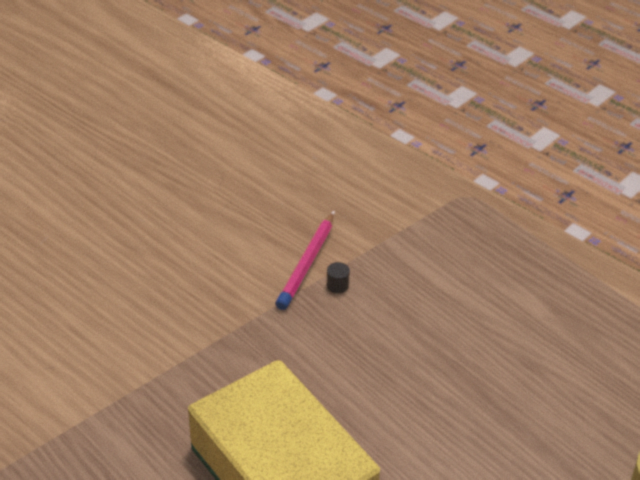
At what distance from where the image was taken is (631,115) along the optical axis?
228.3 centimetres

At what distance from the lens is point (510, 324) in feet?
2.615

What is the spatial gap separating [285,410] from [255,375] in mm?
31

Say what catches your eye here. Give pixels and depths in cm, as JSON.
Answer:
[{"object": "cap", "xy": [338, 277], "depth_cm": 80.5}]

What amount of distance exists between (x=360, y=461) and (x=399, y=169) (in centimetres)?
30.8

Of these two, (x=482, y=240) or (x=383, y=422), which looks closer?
(x=383, y=422)

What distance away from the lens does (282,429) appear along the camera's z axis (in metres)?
0.680

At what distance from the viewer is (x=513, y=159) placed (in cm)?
217.7

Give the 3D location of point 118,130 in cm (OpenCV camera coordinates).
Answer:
(-15.6, -8.5, 94.4)

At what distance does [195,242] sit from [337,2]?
5.845ft

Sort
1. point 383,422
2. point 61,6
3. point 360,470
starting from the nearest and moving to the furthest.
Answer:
point 360,470 → point 383,422 → point 61,6

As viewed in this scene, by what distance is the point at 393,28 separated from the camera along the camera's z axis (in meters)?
2.487

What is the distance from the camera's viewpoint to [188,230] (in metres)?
0.860

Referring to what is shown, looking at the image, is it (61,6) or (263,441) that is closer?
(263,441)

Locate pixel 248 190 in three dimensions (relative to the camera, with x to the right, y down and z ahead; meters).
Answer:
(-0.052, -0.036, 0.894)

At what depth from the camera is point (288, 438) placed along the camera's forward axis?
675 millimetres

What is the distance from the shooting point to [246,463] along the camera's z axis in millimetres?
662

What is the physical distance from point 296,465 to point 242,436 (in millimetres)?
36
